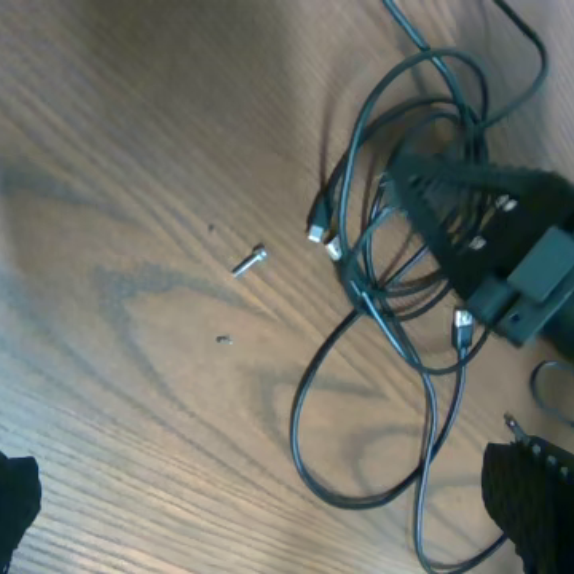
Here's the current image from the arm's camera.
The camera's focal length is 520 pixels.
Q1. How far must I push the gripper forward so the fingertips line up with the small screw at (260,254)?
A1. roughly 20.8 centimetres

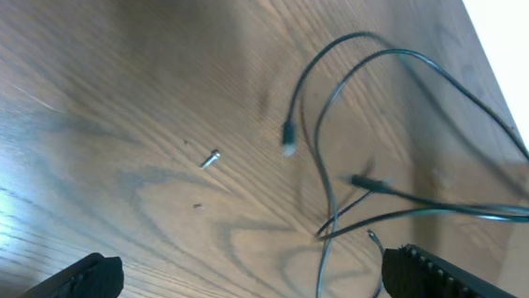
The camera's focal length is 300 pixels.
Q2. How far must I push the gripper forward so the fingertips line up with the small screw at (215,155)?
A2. roughly 20.5 centimetres

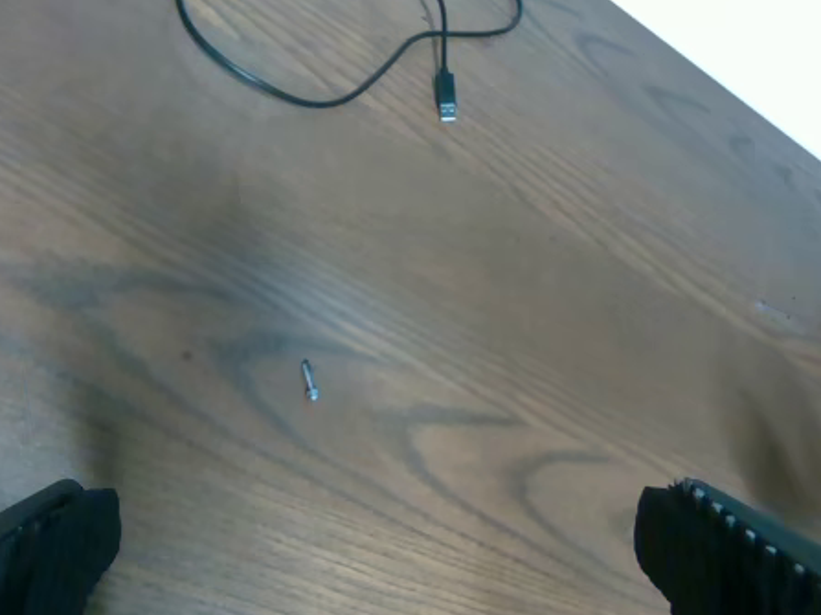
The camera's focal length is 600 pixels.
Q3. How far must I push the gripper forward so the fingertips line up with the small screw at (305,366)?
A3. roughly 23.4 centimetres

